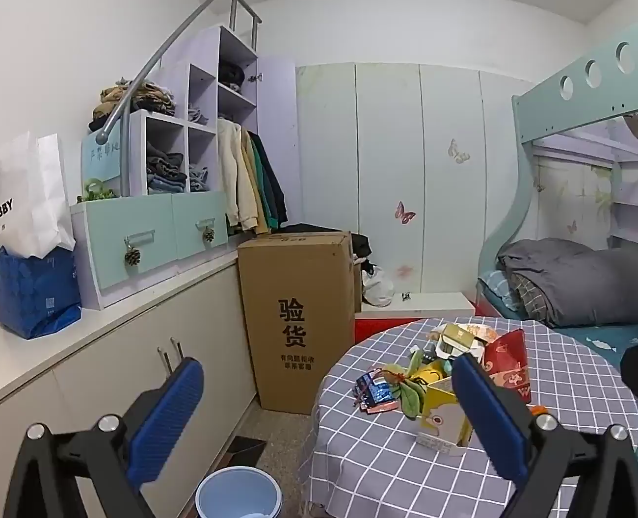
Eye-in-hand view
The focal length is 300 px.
### What's the distance to the blue bin @ (240, 505) from the camera position?
0.71 meters

### What's the distance to the round table @ (372, 475) from the camera position?
0.27 meters

### What's the distance to the spot at (272, 165) from the camera position?
1.73 meters

### What's the distance to the spot at (439, 74) from the camera position?
1.51 meters

### What's the distance to the spot at (258, 108) from the camera position?
1.67 meters

